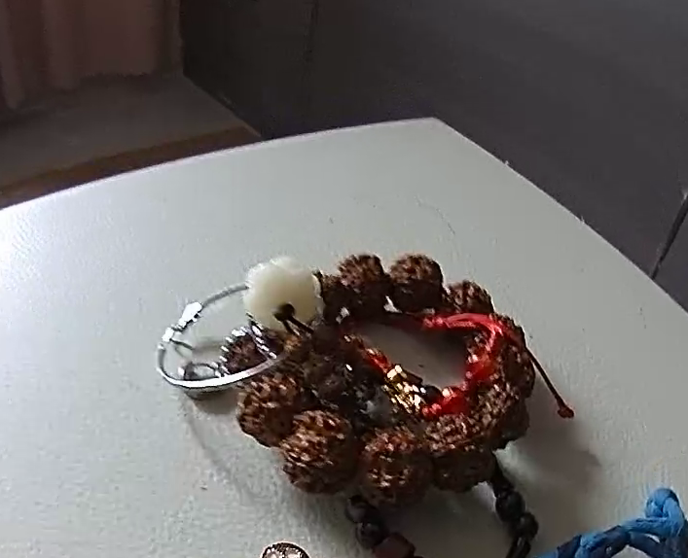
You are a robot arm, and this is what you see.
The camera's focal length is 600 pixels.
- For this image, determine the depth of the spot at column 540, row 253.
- 0.242 metres from the camera.
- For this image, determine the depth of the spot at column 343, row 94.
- 1.023 metres from the camera.
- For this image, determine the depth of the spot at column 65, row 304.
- 0.188 metres from the camera.
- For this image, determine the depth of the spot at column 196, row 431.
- 0.154 metres from the camera.
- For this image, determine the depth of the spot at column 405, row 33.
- 0.848 metres from the camera.
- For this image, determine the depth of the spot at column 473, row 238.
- 0.243 metres from the camera.
